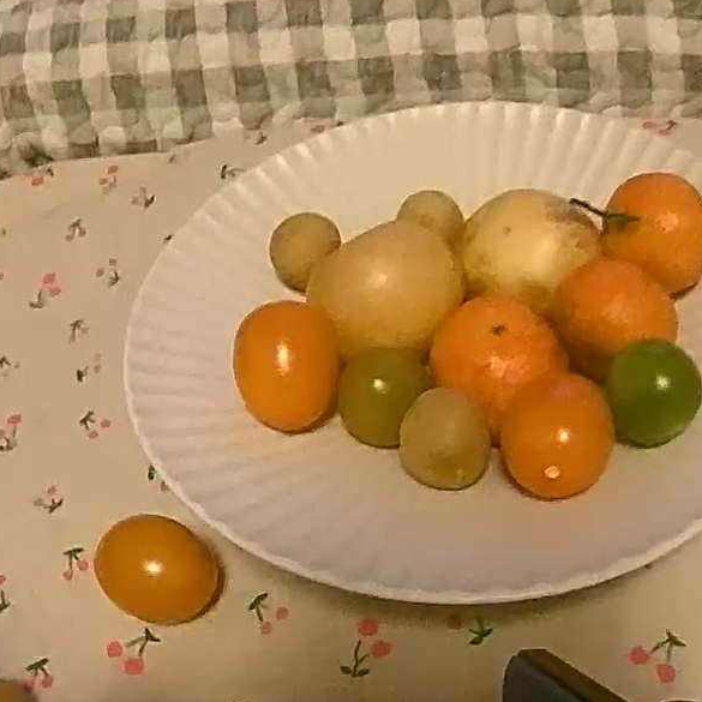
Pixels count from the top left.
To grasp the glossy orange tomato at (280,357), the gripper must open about 3.1 centimeters.
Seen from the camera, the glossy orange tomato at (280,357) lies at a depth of 25.3 centimeters.
